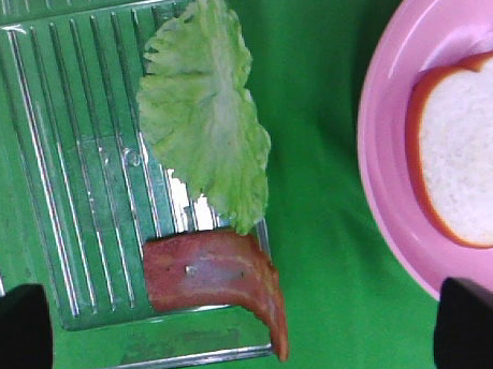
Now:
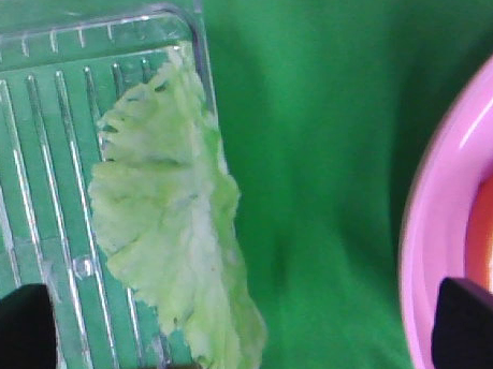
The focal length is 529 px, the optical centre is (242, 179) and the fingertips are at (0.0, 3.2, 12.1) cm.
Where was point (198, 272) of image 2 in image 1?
[218, 150]
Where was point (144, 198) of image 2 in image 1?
[177, 101]
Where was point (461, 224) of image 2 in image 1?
[401, 117]
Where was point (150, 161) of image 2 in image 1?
[182, 73]
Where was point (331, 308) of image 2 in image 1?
[312, 181]
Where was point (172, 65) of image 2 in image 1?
[196, 3]
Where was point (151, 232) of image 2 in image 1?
[183, 126]
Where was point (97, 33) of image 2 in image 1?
out of view
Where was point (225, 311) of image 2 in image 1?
[239, 171]
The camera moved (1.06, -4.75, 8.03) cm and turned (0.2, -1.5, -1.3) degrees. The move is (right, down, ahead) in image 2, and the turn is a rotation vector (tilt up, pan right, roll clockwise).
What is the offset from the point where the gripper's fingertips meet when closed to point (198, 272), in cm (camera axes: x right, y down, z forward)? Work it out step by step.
Same point in image 1: (218, 150)
Lens distortion: small
Without the rotation = (218, 150) rotated by (-0.2, 1.5, 1.3) degrees = (233, 151)
Disparity in y = 151 - 272 = -121 px
Pixels from centre = 151 - 179 = -28 px
Depth = (focal length * move down - pixels from centre * move ahead) / disparity = (529 * (-4.75) - (-28) * 8.03) / (-121) = (-2512.75 - (-224.84)) / (-121) = -2287.91 / (-121) = 18.9 cm
Right of the camera = (x - centre x) * depth / focal length = (198 - 242) * 18.9 / 529 = -1.6 cm
Down from the camera = (y - centre y) * depth / focal length = (272 - 179) * 18.9 / 529 = 3.3 cm
From the fingertips = (right, down, depth) - fingertips = (-1.6, 3.3, 18.9) - (0.0, 3.2, 12.1) = (-1.6, 0.1, 6.8) cm
Would closing now pinch that exact spot? no
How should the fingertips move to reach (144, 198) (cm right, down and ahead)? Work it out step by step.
Same point in image 1: (177, 101)
Lens distortion: small
Without the rotation = (177, 101) rotated by (-0.2, 1.5, 1.3) degrees = (193, 102)
Disparity in y = 102 - 198 = -96 px
Pixels from centre = 102 - 179 = -77 px
Depth = (focal length * move down - pixels from centre * move ahead) / disparity = (529 * (-4.75) - (-77) * 8.03) / (-96) = (-2512.75 - (-618.31)) / (-96) = -1894.44 / (-96) = 19.7 cm
Right of the camera = (x - centre x) * depth / focal length = (144 - 242) * 19.7 / 529 = -3.6 cm
Down from the camera = (y - centre y) * depth / focal length = (198 - 179) * 19.7 / 529 = 0.7 cm
From the fingertips = (right, down, depth) - fingertips = (-3.6, 0.7, 19.7) - (0.0, 3.2, 12.1) = (-3.6, -2.5, 7.6) cm
Would closing now pinch that exact spot? no
